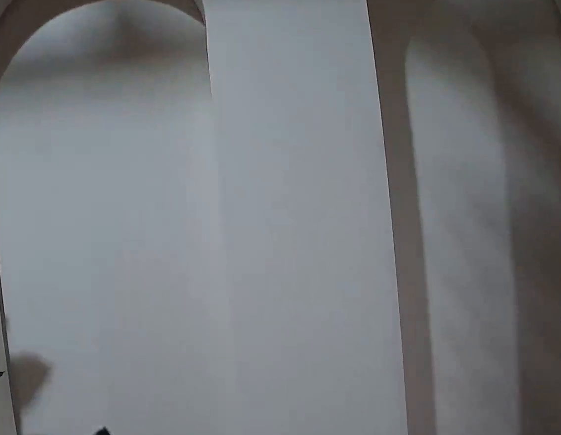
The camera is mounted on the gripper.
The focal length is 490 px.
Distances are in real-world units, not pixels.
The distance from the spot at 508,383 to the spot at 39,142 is 1.8 metres.
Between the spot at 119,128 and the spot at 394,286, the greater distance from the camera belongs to the spot at 119,128.
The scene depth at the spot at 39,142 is 1.6 metres.
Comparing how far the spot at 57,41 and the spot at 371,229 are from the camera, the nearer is the spot at 371,229.
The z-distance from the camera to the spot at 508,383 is 1.6 metres.
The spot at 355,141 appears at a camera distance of 1.5 metres.
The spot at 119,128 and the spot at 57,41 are 0.4 metres apart.
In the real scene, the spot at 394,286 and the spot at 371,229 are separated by 0.2 metres, point to point.
